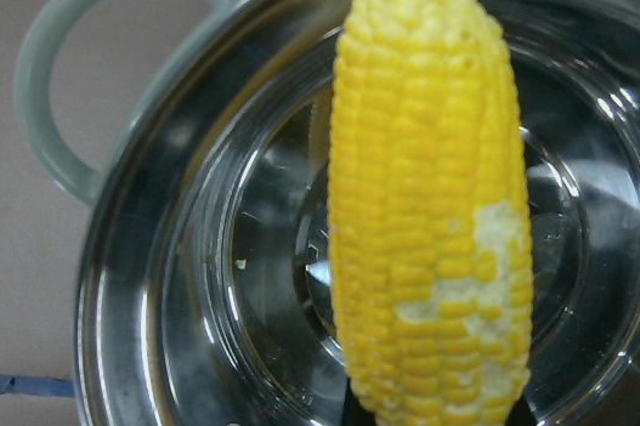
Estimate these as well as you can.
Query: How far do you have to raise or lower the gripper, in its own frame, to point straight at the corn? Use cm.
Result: up by 5.8 cm
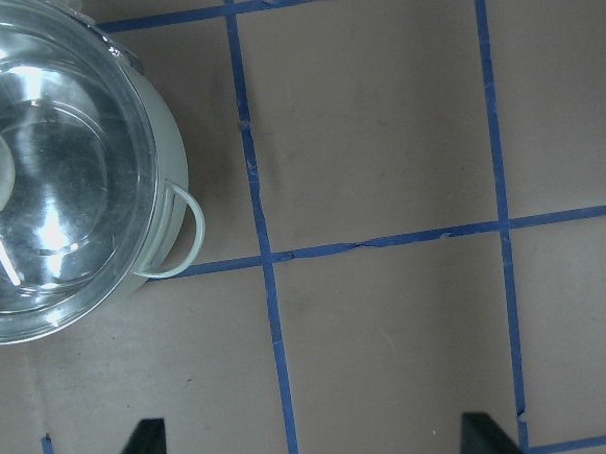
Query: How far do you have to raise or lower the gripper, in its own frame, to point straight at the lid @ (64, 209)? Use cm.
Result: up by 6.4 cm
